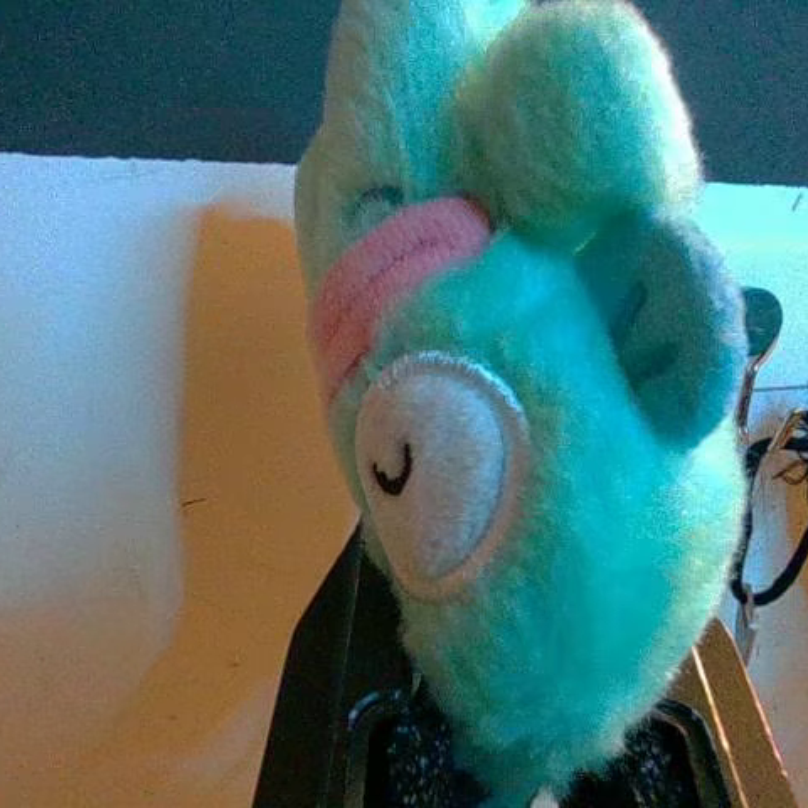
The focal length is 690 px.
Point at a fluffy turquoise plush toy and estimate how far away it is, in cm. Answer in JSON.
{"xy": [526, 388], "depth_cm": 5.9}
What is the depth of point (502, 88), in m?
0.06
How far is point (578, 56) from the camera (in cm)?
5.8
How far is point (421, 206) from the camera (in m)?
0.07
